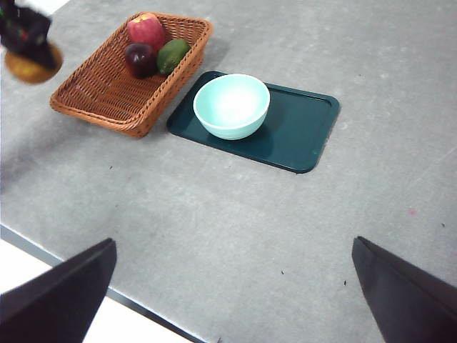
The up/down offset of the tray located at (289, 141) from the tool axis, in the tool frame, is 6.9cm down.
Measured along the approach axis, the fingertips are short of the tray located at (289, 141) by 39.0cm.
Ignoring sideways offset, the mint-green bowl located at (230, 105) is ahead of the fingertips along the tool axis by 44.8cm.
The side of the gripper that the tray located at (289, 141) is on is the right.
